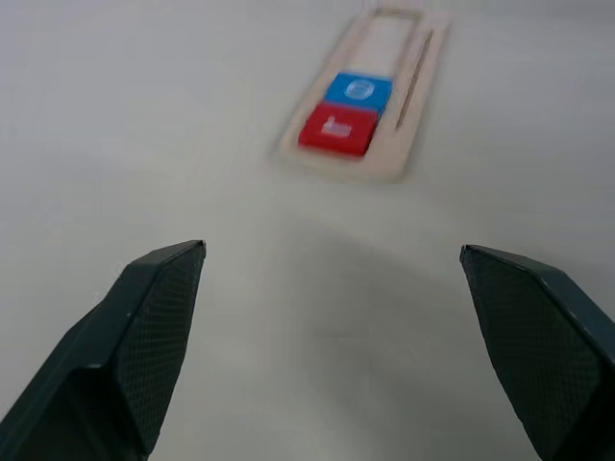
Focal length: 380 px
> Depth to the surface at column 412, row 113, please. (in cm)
20.0 cm
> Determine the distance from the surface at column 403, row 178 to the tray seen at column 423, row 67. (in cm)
8.8 cm
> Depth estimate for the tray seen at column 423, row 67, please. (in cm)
22.5 cm
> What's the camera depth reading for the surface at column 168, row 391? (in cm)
7.6 cm
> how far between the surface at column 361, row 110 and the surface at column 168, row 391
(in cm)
16.1 cm
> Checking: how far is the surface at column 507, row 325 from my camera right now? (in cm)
8.0 cm
